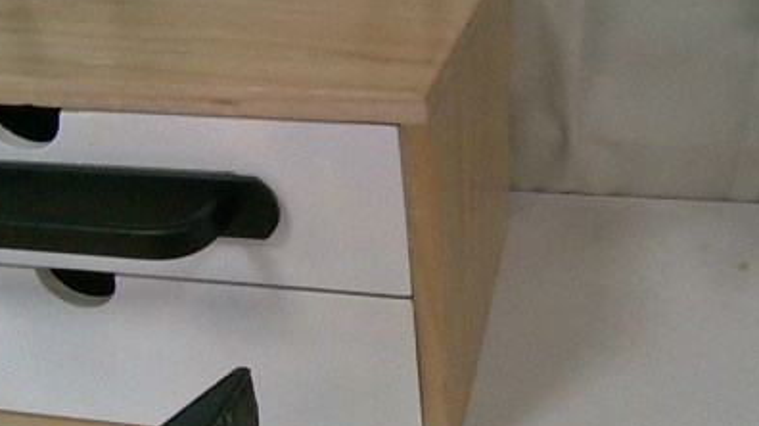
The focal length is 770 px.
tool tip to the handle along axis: 18.0 centimetres
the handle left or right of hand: Left
